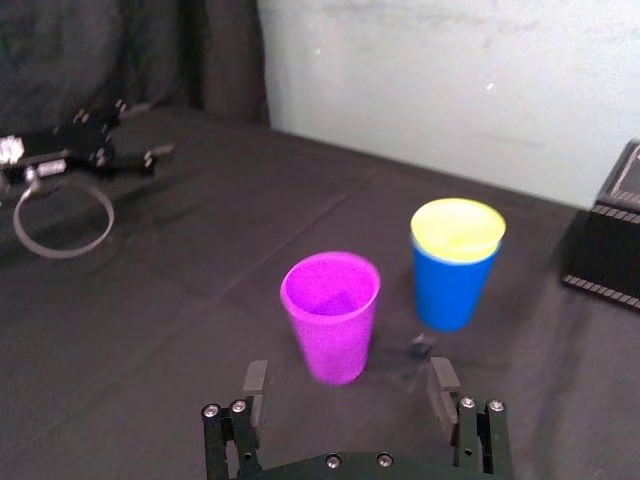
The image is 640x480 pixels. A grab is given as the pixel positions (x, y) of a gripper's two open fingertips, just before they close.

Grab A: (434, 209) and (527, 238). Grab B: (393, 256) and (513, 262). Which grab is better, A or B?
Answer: B

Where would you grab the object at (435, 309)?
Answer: [[396, 247], [511, 265]]

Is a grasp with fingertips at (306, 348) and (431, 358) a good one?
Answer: No

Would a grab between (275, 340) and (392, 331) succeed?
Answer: Yes

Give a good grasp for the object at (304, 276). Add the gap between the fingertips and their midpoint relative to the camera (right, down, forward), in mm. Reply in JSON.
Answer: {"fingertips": [[271, 319], [393, 309]], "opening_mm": 86, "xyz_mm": [6, 48, 277]}

